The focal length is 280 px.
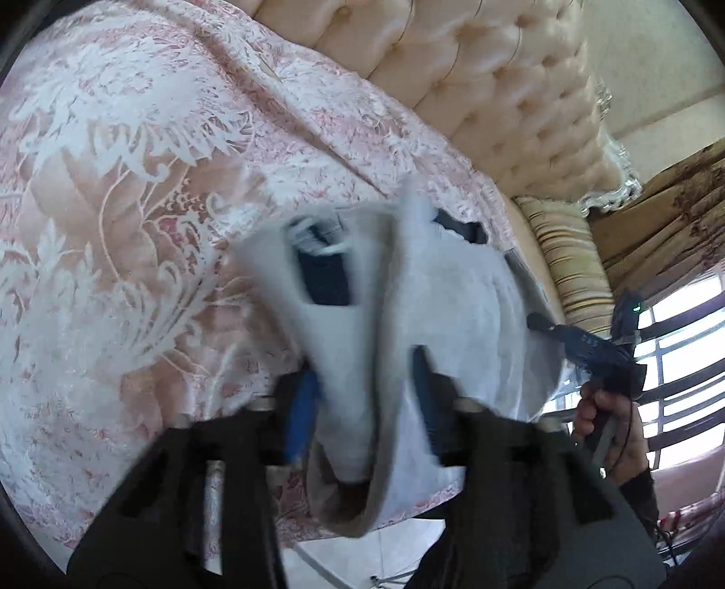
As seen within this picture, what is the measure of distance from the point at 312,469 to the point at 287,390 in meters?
0.060

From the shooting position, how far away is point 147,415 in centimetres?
8.7

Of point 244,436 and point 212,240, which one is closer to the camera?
point 244,436

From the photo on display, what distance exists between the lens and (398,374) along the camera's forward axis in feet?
0.362

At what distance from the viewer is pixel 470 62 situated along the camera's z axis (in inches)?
15.87

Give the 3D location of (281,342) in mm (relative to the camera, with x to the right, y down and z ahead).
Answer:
(-42, 28, 134)

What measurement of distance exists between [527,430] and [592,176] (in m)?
1.183

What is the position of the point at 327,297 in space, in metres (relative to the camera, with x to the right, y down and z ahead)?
(-0.016, 0.005, 0.116)

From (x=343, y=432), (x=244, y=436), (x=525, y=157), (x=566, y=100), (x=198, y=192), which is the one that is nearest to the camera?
(x=244, y=436)

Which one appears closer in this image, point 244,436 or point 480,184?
point 244,436

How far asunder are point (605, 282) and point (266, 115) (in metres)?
1.047

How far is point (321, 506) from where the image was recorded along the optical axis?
11.0 centimetres

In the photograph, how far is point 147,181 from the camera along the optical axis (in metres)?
0.107

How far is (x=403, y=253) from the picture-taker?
14.2cm

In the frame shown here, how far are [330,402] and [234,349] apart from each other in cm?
5.8

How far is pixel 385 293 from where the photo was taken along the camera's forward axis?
0.133m

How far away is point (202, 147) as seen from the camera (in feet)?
0.474
